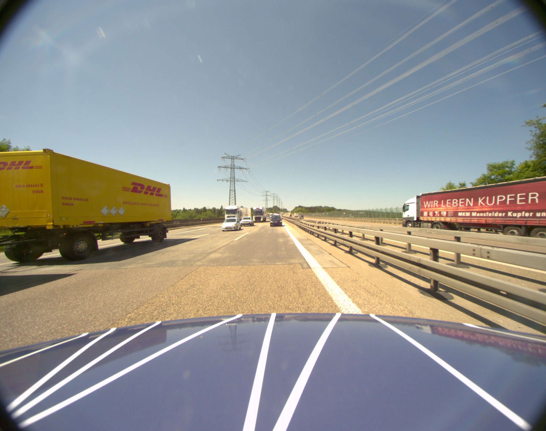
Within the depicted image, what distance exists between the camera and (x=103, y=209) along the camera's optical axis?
856 cm

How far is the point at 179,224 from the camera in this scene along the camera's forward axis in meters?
29.5

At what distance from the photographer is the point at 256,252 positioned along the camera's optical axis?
8.74 metres

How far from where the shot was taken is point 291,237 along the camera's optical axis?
45.4 feet

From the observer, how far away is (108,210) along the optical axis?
8.80m

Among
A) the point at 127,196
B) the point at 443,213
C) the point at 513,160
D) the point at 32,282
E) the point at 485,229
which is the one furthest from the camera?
the point at 513,160

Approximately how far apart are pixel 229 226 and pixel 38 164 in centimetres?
1471

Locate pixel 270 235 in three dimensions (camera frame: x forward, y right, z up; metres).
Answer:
(16.01, -0.32, -1.50)

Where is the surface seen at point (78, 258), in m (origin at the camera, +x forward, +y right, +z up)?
(7.43, -7.58, -1.57)

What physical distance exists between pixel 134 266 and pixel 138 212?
502 cm

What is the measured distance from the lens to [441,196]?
18.0 meters

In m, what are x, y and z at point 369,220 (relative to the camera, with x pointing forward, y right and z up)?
(50.77, 25.33, -0.71)

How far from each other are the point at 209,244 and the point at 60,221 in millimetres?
6251

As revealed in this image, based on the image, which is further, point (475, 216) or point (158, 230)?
point (475, 216)

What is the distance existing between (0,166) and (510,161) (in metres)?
42.8

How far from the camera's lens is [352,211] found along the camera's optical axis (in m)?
63.1

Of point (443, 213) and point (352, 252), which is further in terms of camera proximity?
point (443, 213)

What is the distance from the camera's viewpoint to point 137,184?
10.7 metres

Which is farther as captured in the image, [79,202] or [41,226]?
[79,202]

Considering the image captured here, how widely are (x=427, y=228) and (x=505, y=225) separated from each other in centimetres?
639

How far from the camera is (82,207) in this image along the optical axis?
7591 millimetres

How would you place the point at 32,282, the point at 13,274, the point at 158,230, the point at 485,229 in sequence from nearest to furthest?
the point at 32,282 < the point at 13,274 < the point at 158,230 < the point at 485,229

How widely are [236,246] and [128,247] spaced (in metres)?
6.74
